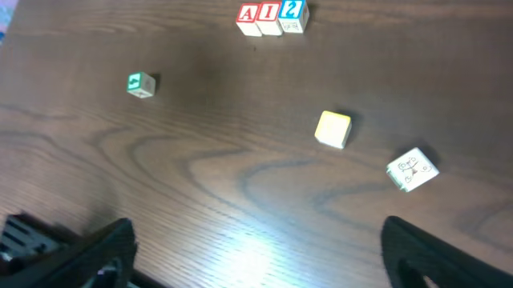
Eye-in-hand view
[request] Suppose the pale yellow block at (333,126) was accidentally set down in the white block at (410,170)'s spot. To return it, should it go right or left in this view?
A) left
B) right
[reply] A)
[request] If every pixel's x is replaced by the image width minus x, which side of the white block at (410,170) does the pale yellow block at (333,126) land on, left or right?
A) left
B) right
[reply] B)
